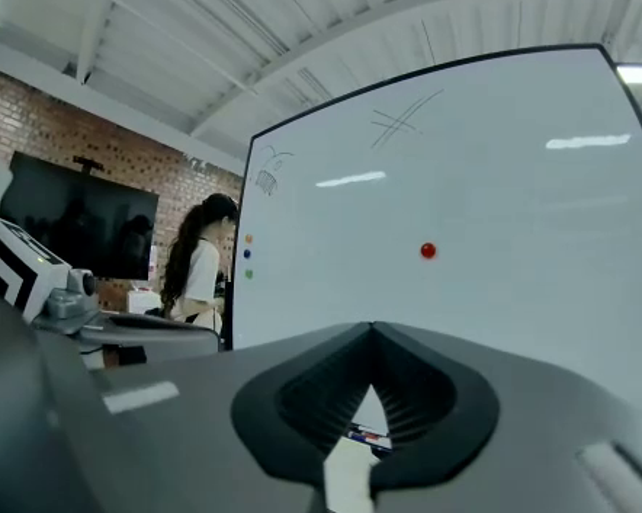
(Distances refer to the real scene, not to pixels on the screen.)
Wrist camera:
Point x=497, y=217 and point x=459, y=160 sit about 142mm from each other.
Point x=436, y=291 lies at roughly 387mm from the camera.
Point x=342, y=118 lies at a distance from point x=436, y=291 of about 523mm.
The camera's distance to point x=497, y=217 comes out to 316mm.
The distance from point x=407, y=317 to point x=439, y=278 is 103mm.
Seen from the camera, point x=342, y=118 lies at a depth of 550mm.
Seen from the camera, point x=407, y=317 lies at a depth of 421mm.
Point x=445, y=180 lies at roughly 377mm from the camera.
